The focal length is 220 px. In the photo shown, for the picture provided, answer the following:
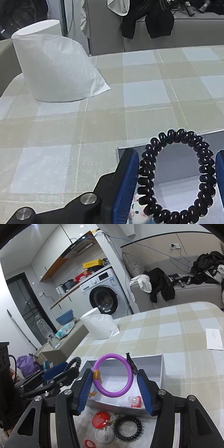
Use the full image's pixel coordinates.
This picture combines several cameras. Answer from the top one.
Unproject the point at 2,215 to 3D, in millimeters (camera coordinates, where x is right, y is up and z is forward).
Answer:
(-129, -112, 210)

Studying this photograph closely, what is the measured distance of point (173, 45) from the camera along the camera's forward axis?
1138 mm

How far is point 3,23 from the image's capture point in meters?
1.26

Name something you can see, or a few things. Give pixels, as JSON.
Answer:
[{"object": "black spiral hair tie", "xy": [177, 179]}]

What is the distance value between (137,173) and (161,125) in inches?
7.63

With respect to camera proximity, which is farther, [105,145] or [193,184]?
[105,145]

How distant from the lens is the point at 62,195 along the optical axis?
227 mm

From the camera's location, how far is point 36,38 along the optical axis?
33.4 cm

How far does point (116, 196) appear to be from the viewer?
82 mm

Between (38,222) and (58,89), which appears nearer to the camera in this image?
(38,222)

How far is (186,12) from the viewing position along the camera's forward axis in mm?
1151

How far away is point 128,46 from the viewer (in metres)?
1.16

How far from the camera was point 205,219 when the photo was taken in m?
0.18

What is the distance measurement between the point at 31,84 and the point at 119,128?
185mm

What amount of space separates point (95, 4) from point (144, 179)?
1.09 metres

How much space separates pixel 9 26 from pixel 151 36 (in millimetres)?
932

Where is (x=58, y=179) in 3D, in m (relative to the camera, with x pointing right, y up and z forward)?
(-0.064, -0.076, 0.246)

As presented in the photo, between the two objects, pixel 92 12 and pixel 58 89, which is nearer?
pixel 58 89
